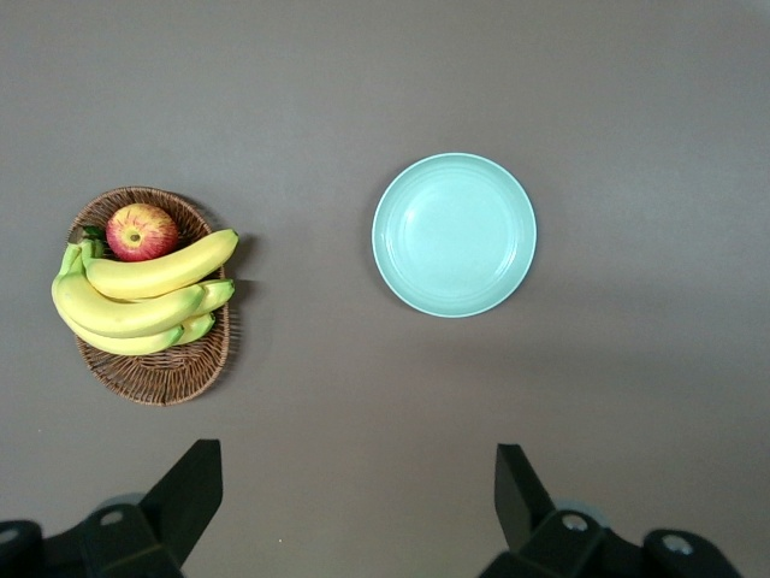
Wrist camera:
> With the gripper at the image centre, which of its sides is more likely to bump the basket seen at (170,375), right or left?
left
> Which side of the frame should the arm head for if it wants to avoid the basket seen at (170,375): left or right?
right
